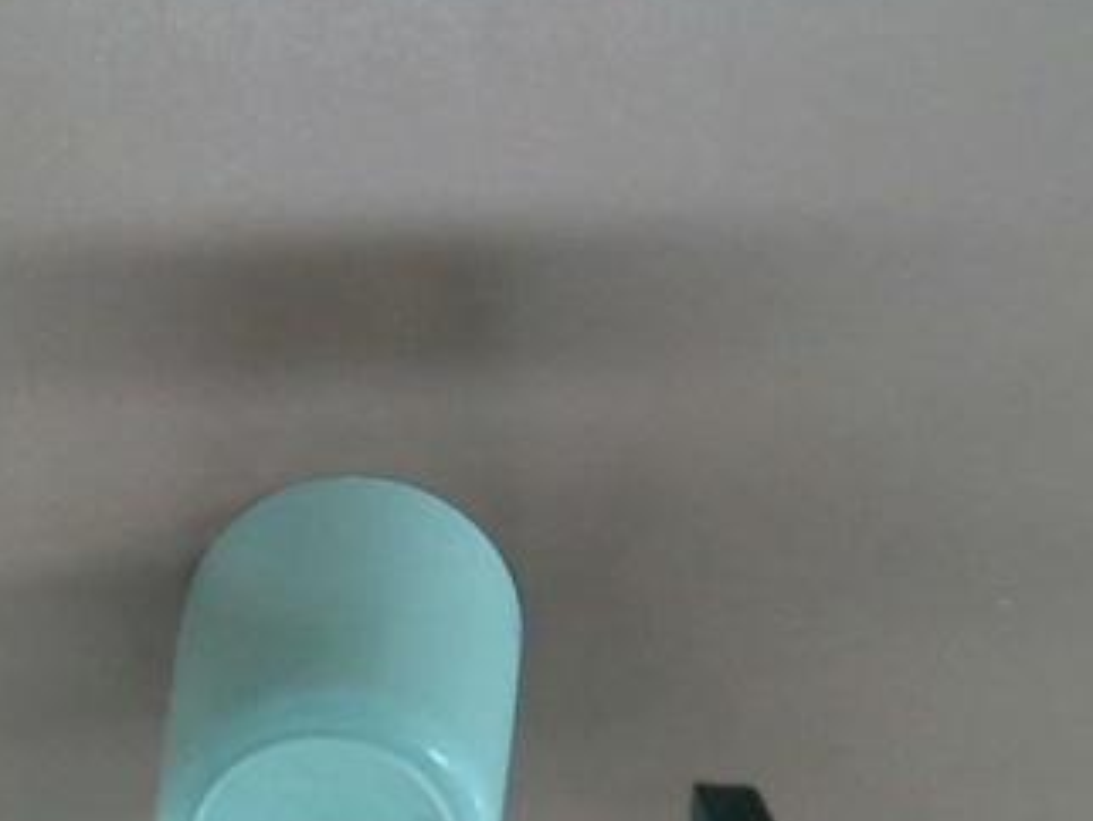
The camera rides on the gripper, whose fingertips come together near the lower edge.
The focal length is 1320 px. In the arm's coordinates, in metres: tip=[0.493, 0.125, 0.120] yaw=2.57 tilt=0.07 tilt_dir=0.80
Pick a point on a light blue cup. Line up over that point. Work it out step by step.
Light blue cup: at (351, 619)
Going straight down, the gripper lands at: (340, 617)
Error right in the picture ≈ 0.002 m
Error up in the picture ≈ -0.003 m
Picture right, in the arm's axes = (cos(yaw), sin(yaw)) = (cos(2.57), sin(2.57)) = (-0.841, 0.541)
Picture up, in the arm's axes = (-sin(yaw), cos(yaw)) = (-0.541, -0.841)
Move = error right * picture right + error up * picture up = 0.002 * (-0.841, 0.541) + (-0.003) * (-0.541, -0.841) = (0.000, 0.004) m
Goal = tip + move = (0.493, 0.125) + (0.000, 0.004) = (0.493, 0.129) m
Distance to move = sqrt(0.000^2 + 0.004^2) = 0.004 m
Lined up to begin with (within 0.02 m)? 0.004 < 0.02, so yes
